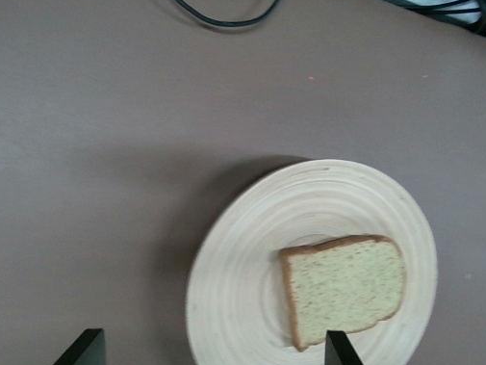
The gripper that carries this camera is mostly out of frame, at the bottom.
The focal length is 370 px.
Along the tool axis, the plate at pixel (245, 293) sits beyond the tool tip by twenty-four centimetres.
To be in line with the plate at pixel (245, 293), the fingertips should slide two centimetres right.
